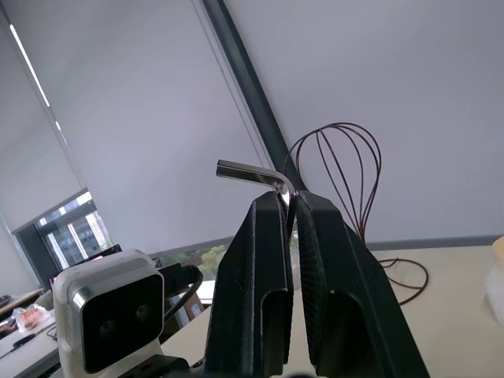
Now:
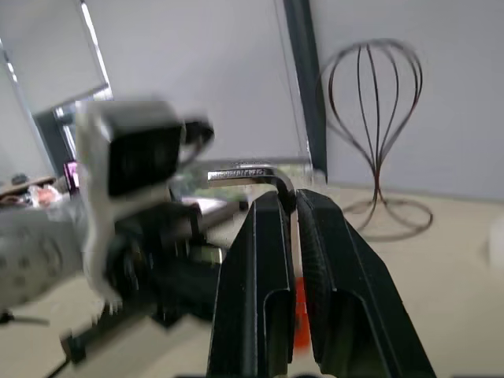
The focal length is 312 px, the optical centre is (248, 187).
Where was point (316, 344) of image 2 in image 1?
on the gripper
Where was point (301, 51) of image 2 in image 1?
[266, 135]
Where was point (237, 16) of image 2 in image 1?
[202, 114]
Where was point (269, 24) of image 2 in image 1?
[232, 117]
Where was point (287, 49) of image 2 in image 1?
[253, 135]
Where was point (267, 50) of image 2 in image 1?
[235, 138]
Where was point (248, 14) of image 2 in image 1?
[212, 111]
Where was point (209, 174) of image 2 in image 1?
moved
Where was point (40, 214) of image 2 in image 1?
out of view
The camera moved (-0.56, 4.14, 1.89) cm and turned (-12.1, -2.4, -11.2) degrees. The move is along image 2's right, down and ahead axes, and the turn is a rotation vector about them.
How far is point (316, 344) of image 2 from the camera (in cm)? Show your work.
Match in image 1: it moves with the camera, so can't triangulate
Depth by eye ≈ 7.0 cm
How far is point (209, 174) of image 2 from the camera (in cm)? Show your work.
Match in image 1: it moved, so can't triangulate
Depth by eye ≈ 10.5 cm
